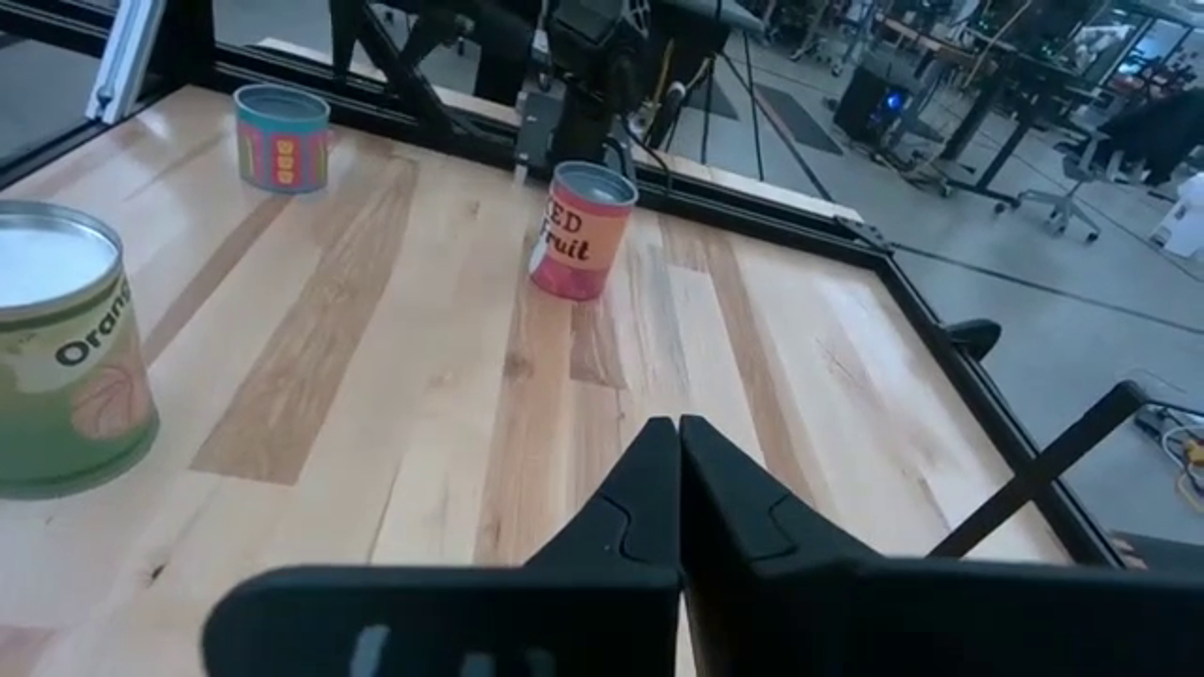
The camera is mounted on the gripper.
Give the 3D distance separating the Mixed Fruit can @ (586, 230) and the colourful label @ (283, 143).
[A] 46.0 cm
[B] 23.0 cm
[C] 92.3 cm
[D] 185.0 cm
[B] 23.0 cm
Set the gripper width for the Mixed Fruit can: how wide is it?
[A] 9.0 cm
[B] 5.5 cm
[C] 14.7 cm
[B] 5.5 cm
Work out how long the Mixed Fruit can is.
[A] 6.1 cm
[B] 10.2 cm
[B] 10.2 cm
